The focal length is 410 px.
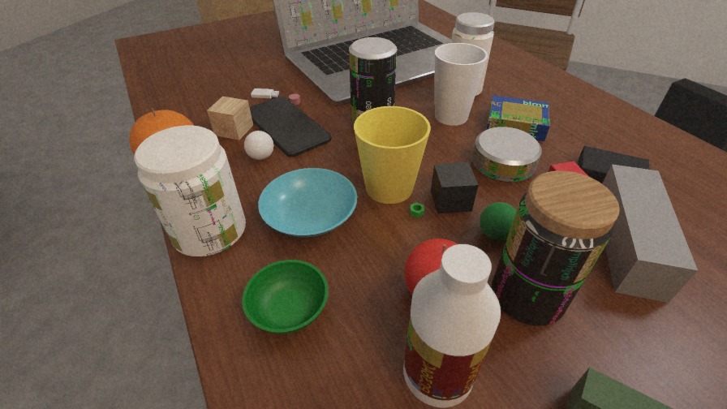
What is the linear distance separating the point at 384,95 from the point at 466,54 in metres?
0.15

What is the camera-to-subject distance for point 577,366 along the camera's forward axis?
359 millimetres

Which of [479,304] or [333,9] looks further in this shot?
[333,9]

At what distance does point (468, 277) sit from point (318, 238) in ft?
0.83

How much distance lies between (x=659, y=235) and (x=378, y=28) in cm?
67.8

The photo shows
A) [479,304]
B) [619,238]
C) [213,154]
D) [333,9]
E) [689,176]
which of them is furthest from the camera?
[333,9]

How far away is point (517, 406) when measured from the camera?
33.5cm

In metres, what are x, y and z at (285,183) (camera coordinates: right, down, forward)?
(-0.098, -0.026, 0.512)

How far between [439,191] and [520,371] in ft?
0.68

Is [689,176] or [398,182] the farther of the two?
[689,176]

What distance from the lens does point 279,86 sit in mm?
733

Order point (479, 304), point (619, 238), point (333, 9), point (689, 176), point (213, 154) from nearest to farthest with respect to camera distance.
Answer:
1. point (479, 304)
2. point (213, 154)
3. point (619, 238)
4. point (689, 176)
5. point (333, 9)

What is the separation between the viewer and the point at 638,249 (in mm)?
386

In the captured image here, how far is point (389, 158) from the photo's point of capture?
448 mm

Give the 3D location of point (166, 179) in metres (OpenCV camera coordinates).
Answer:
(-0.179, -0.023, 0.374)

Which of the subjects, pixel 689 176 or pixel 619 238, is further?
pixel 689 176

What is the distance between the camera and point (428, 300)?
0.27 metres

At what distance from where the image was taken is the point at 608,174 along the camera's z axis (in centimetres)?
48.5

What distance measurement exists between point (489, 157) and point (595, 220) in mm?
237

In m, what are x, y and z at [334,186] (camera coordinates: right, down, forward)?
(-0.036, -0.023, 0.514)

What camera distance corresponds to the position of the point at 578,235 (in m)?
0.30

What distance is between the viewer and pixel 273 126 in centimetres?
62.5

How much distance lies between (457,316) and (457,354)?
0.03m
